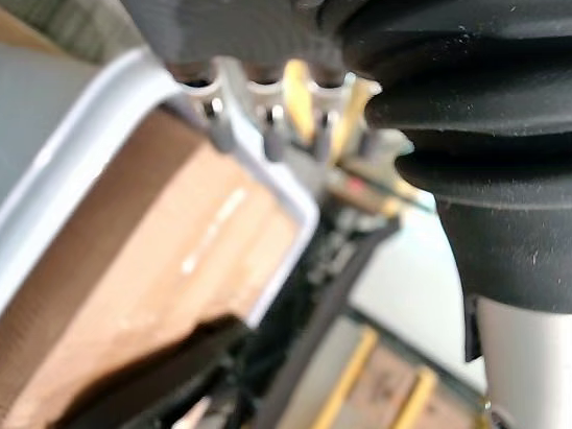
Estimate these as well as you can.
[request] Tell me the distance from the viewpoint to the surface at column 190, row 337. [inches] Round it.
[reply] 15 inches
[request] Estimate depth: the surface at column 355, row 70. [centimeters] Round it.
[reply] 7 centimeters
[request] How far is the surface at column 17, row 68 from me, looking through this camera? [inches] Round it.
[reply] 11 inches
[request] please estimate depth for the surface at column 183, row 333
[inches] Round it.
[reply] 14 inches
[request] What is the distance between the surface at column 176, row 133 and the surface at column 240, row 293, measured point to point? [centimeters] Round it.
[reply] 27 centimeters
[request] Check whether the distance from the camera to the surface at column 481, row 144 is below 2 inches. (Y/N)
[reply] N
